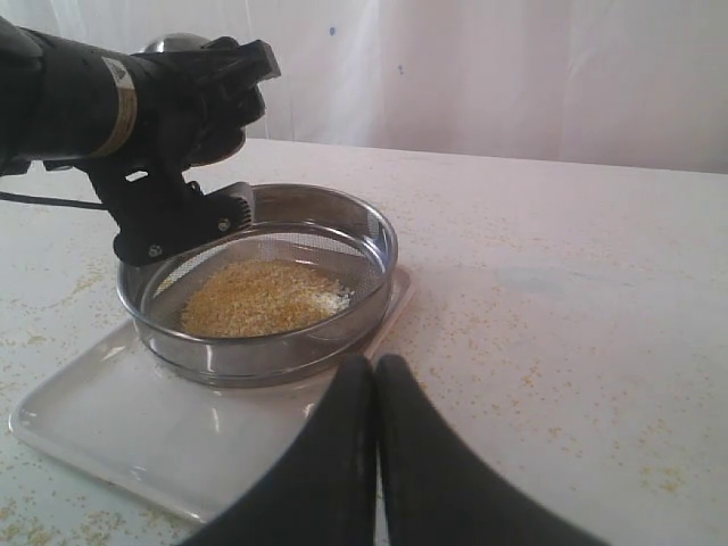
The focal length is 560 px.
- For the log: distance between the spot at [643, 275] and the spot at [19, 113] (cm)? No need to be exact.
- ~45 centimeters
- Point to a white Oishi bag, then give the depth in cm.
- I can't spot any white Oishi bag.
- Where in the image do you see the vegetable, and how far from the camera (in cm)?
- I can't tell, because I don't see any vegetable.
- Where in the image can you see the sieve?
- [378, 241]
